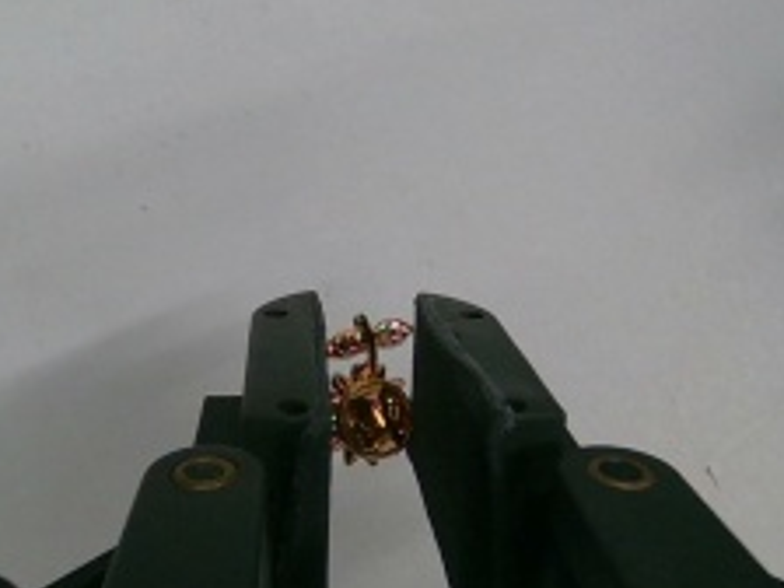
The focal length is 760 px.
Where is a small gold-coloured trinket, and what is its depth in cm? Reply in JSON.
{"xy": [369, 400], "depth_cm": 10.3}
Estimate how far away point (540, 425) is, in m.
0.079
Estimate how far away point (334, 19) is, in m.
0.175
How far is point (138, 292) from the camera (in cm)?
14.0
